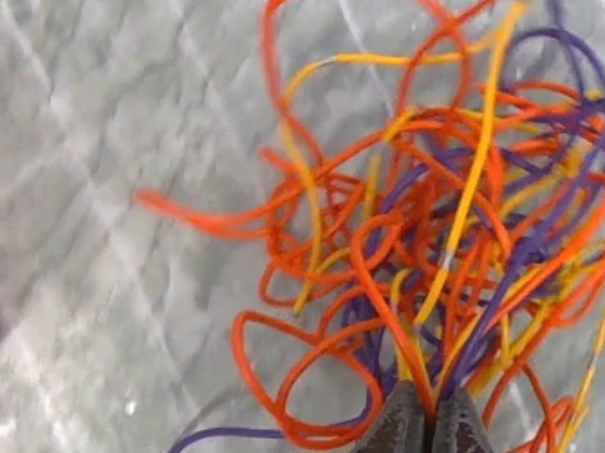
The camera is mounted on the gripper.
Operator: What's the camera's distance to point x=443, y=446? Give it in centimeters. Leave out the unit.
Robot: 10.4
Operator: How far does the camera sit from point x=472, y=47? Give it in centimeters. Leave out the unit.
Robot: 21.1
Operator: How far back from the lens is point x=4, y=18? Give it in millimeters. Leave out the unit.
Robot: 198
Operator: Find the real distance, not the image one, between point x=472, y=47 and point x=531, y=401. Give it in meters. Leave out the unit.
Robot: 0.099
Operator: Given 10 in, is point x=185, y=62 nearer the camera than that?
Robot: Yes
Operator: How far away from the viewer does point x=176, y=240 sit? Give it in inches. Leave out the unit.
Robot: 7.9
